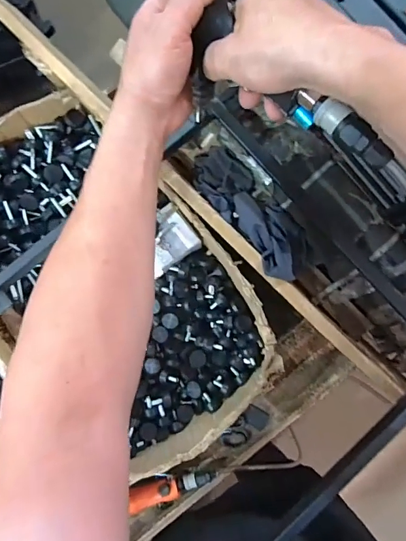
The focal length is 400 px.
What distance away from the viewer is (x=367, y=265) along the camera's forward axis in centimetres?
53.6

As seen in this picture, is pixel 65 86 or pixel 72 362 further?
pixel 65 86

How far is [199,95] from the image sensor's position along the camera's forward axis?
0.46 m

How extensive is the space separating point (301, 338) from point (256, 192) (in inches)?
12.80

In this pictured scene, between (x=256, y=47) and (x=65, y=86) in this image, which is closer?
(x=256, y=47)

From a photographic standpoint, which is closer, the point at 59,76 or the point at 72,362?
the point at 72,362

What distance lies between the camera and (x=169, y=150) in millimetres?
567

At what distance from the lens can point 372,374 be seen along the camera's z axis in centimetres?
57.8

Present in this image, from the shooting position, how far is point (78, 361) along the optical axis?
27.6 cm

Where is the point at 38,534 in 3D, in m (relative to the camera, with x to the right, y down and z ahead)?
(-0.085, 0.136, 0.212)

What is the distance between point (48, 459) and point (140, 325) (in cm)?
11.2

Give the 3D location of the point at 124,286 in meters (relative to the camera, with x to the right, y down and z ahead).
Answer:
(-0.060, 0.012, 0.307)

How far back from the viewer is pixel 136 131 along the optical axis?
1.069 feet

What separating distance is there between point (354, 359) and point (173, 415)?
303 millimetres

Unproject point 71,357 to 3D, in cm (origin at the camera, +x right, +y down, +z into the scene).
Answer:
(-9.0, 5.9, 27.4)

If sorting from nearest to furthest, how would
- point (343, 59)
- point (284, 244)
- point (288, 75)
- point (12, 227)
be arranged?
1. point (343, 59)
2. point (288, 75)
3. point (284, 244)
4. point (12, 227)

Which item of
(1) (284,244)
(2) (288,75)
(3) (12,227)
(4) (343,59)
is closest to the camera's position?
(4) (343,59)

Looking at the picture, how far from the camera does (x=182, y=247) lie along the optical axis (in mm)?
648

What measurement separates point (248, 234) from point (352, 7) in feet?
0.99

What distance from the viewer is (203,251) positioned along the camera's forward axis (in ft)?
2.26

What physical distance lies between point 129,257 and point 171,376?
0.41 m

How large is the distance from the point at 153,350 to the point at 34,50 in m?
0.52

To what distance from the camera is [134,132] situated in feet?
1.06
